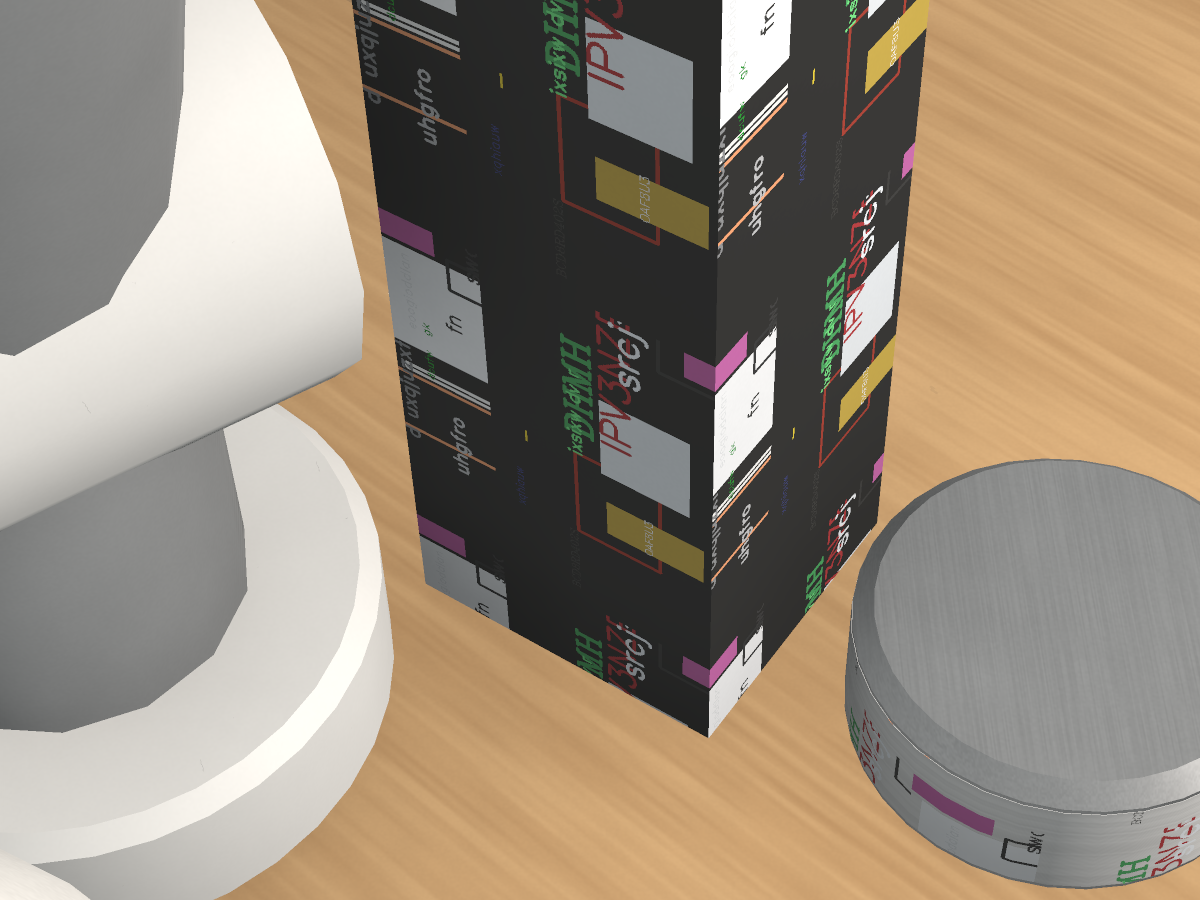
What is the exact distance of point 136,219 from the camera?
35.8 cm

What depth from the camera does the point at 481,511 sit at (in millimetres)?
478

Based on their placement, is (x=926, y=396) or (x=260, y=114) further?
(x=926, y=396)

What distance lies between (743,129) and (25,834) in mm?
184

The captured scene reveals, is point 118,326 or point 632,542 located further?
point 632,542

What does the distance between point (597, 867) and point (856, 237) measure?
0.133 m

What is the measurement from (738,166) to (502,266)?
60 mm

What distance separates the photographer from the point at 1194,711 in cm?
44.5

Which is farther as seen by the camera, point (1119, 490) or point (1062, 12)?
point (1062, 12)

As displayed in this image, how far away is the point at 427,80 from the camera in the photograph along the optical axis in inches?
15.63

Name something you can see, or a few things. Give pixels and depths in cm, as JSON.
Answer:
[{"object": "can", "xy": [1036, 672], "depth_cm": 45.1}]

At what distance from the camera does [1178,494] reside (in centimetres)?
47.9

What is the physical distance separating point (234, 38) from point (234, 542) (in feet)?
0.381

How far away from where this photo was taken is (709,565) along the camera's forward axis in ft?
1.452

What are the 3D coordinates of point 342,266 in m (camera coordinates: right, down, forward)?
(-0.042, -0.030, 0.389)

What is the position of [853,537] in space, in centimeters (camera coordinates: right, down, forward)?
(5.4, 1.9, 51.0)

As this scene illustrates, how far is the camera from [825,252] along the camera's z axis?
423 millimetres

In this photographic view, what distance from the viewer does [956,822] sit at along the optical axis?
0.452m
